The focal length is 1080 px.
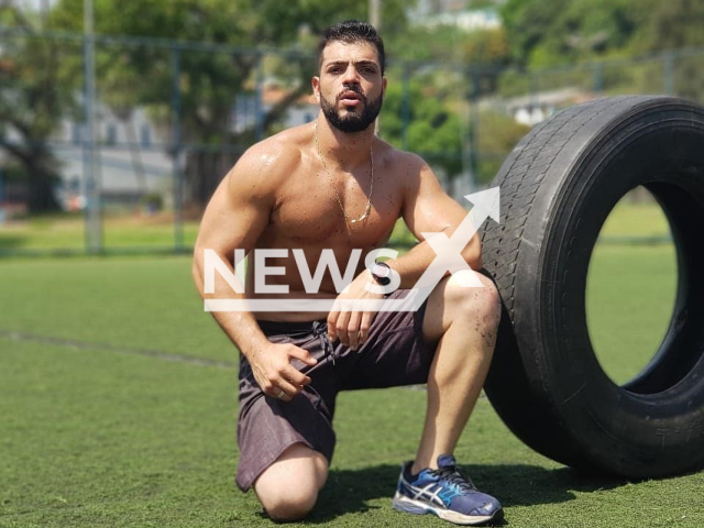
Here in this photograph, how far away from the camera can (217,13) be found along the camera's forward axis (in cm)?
3231

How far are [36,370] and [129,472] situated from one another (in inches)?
102

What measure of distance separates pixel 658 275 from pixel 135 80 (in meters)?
10.5

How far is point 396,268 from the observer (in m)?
3.15

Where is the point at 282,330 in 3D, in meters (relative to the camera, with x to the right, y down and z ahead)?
(-0.22, 0.21, 3.39)

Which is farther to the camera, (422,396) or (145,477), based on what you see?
(422,396)

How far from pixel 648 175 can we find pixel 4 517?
2.20 m

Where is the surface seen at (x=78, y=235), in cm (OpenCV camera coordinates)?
(-465, -48, 1834)

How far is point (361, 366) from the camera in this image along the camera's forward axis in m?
3.34

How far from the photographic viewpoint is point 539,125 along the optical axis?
343 centimetres

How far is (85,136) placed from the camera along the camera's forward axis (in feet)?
57.9

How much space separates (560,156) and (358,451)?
1.52 metres

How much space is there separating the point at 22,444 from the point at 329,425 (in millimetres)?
1544

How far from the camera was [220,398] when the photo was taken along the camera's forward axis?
5.28 meters

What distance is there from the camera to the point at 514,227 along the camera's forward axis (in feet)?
10.4

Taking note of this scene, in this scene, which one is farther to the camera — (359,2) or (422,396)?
(359,2)

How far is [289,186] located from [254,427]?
2.37 feet

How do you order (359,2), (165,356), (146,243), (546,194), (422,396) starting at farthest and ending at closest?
(359,2) > (146,243) > (165,356) > (422,396) > (546,194)

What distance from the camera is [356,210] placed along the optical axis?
3283 mm

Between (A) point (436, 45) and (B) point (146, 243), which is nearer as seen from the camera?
(B) point (146, 243)

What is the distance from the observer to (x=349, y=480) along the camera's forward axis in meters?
3.65

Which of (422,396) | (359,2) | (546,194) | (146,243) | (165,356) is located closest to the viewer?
(546,194)

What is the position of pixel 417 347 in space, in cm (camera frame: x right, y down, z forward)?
(20, 25, 326)
